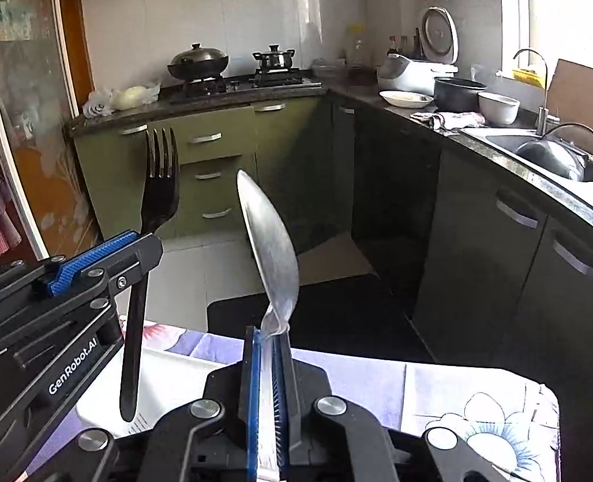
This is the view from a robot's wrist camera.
sensor-to-fork located at (159, 196) distance (centimeters) = 18.4
deeper of the floral purple tablecloth located at (482, 410) and the table ran dark kitchen cabinets located at (522, 265) = table ran dark kitchen cabinets
the point at (501, 93) vs the point at (389, 18) nearer camera = point at (501, 93)
z offset the point at (344, 51) from the point at (468, 335) (centimeters) = 115.0
the point at (229, 274) depth value (centimeters) = 172.9
